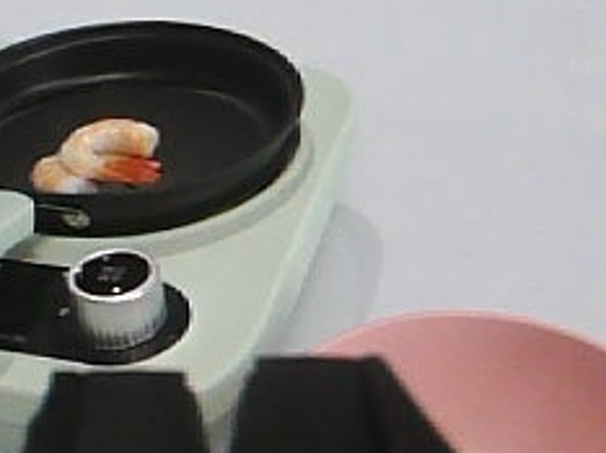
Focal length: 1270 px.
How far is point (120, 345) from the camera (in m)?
0.42
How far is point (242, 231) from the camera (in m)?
0.48
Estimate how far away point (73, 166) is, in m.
0.52
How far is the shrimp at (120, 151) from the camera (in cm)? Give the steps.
True size ≈ 3.8 cm
Edge pixels: (60, 151), (154, 151)
Size in pixels = 154 - 60 = 94 px
Depth = focal length × true size / size in pixels = 1270 × 3.8 / 94 = 51.3 cm
